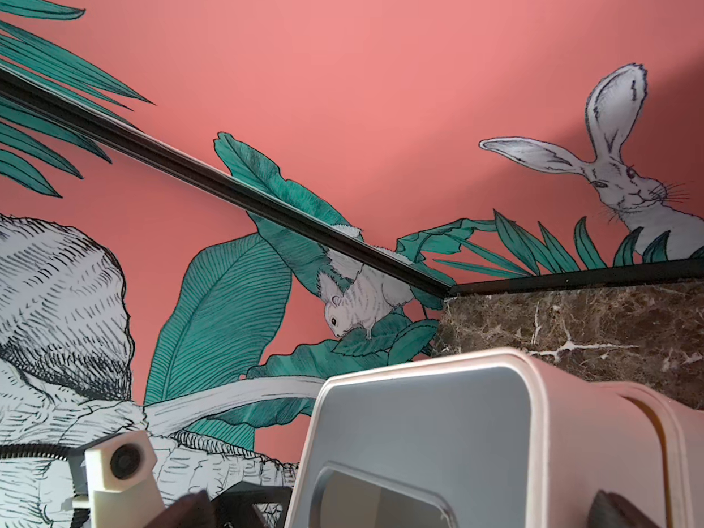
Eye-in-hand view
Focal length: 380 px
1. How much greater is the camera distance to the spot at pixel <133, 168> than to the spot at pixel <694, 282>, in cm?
32 cm, approximately.
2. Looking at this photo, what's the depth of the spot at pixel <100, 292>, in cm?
69 cm, roughly.
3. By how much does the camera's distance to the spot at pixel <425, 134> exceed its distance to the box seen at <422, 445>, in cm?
Approximately 31 cm.
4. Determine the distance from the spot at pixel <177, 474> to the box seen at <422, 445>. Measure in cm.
Roughly 72 cm.
